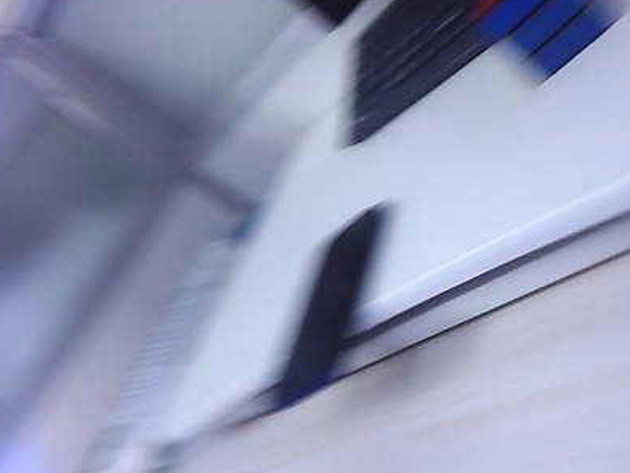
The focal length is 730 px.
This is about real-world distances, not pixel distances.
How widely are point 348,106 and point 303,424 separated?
1.056ft

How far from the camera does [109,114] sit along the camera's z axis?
3.627ft

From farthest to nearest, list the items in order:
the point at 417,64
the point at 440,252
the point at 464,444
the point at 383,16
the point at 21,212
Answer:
the point at 21,212 → the point at 383,16 → the point at 417,64 → the point at 440,252 → the point at 464,444

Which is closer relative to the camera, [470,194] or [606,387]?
[606,387]

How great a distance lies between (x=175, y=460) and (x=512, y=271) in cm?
53.8

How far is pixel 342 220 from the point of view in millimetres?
633

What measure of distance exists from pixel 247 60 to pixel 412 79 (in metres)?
0.39

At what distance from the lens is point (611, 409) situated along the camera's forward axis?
0.32m

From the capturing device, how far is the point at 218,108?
3.482 feet

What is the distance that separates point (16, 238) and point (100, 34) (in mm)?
293

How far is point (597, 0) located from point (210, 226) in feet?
2.61

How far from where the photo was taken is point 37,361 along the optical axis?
93.2 cm

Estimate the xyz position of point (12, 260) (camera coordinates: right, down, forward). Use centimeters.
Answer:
(-38.1, 3.2, 98.0)

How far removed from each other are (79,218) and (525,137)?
0.76 meters

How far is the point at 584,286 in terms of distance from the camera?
1.279 ft

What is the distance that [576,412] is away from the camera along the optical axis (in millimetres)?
335

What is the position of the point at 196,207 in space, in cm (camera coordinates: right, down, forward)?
(-17.9, -4.3, 114.2)

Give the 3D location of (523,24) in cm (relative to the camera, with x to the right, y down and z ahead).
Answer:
(12.4, -12.6, 43.1)

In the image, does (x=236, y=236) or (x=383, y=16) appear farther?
(x=236, y=236)

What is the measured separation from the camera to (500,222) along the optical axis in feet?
1.28

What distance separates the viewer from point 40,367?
930 millimetres

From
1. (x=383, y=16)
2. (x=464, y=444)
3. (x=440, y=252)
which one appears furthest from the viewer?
(x=383, y=16)

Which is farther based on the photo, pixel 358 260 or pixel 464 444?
pixel 358 260
